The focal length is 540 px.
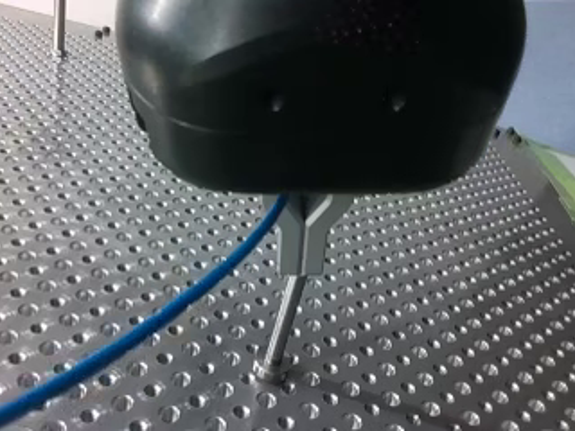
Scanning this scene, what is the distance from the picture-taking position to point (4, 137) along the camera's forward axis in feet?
1.322

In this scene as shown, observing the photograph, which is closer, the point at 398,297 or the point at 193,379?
the point at 193,379

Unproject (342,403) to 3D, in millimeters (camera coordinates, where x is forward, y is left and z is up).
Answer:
(255, -26, -88)

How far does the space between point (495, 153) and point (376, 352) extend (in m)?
0.444

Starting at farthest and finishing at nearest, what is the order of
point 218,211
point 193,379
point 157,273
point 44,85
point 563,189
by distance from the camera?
point 563,189
point 44,85
point 218,211
point 157,273
point 193,379

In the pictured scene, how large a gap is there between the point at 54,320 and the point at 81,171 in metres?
0.159

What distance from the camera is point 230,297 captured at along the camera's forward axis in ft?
0.992

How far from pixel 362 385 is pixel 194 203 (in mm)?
180

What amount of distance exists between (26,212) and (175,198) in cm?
9.9

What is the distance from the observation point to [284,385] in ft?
0.841

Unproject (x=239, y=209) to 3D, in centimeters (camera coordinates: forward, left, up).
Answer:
(39.3, 3.4, 0.5)

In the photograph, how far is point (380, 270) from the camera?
1.203 ft

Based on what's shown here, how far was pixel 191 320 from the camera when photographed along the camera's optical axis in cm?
28.0

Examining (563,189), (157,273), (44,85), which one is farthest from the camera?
(563,189)

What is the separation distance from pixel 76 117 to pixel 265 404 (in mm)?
328

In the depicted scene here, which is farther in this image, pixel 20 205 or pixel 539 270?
pixel 539 270

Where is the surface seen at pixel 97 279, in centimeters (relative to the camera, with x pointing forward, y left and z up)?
(28.9, 10.2, -3.4)

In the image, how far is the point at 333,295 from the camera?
0.330 meters

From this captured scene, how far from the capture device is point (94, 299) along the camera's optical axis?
0.899 ft

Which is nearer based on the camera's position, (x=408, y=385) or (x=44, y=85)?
(x=408, y=385)

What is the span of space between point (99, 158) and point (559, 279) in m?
0.357

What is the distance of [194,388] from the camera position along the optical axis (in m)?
0.240

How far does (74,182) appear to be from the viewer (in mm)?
373
